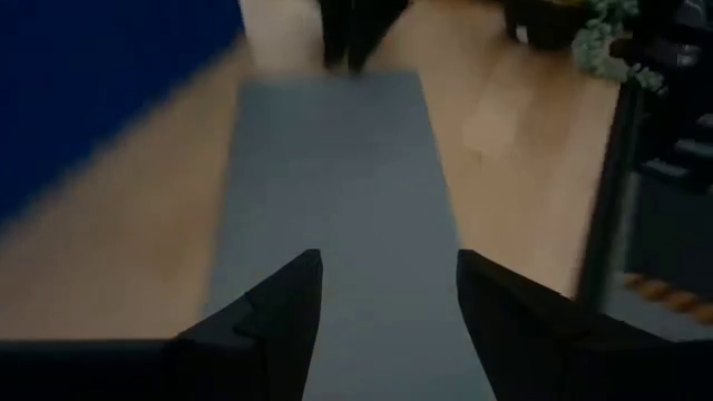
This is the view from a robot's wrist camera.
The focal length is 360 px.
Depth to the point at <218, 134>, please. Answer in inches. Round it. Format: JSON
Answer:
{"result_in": 13}
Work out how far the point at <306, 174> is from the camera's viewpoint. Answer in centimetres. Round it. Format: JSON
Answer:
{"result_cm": 32}
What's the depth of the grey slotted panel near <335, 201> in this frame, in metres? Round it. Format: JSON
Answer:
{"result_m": 0.30}
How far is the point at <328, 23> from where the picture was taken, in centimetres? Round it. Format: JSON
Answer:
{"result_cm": 37}
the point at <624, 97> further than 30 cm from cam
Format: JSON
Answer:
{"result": true}
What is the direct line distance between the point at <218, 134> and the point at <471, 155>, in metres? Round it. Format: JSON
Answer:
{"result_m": 0.24}
